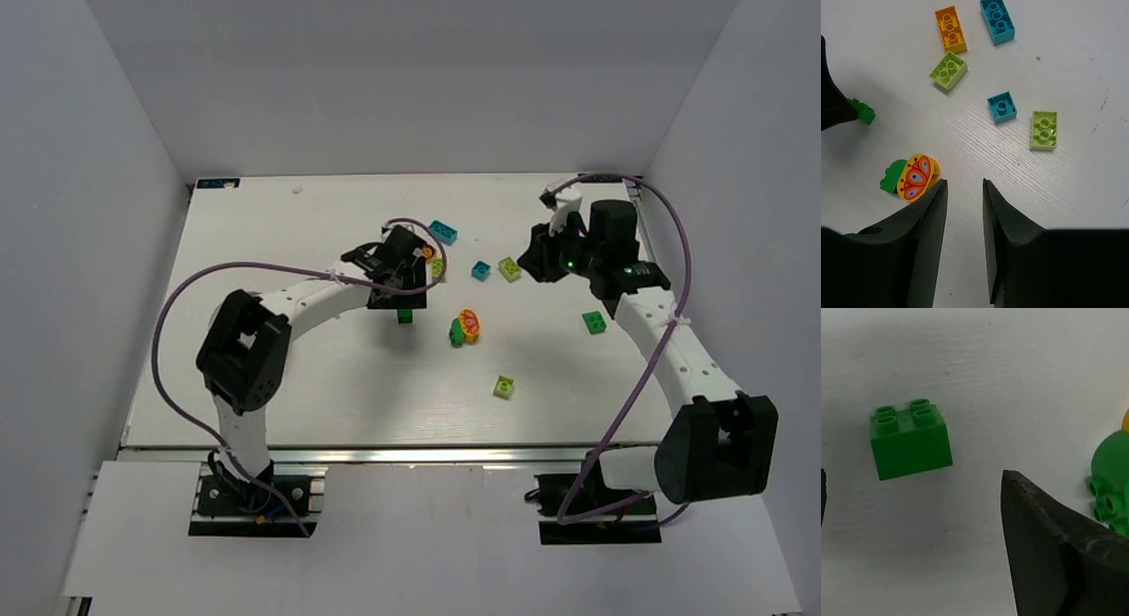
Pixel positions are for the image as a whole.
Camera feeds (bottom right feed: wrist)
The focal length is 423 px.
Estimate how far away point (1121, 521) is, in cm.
20.5
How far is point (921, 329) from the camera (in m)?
0.19
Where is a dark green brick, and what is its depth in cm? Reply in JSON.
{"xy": [910, 440], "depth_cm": 17.2}
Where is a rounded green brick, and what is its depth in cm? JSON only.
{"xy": [1128, 484], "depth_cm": 19.3}
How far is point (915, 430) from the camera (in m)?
0.17
